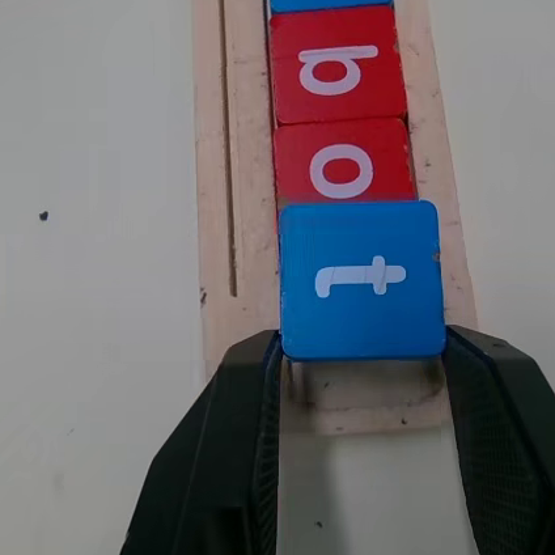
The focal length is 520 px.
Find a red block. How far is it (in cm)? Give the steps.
Pixel: (337, 71)
Opposite edges: (273, 71), (399, 60)
Size in the image = √((399 - 273)² + (71 - 60)²) = 126 px
Actual size ≈ 3.1 cm
Distance from the camera = focal length × actual size / size in the image = 520 × 3.1 / 126 = 12.8 cm
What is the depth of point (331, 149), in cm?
12.1
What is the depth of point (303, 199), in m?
0.118
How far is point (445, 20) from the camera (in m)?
0.139
